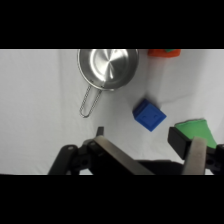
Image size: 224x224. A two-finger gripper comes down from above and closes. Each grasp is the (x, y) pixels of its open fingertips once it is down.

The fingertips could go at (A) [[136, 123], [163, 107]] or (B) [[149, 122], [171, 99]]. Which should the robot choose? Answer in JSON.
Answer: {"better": "A", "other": "finger_hits_object"}

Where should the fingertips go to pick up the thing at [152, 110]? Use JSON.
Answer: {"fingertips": [[137, 123], [158, 103]]}

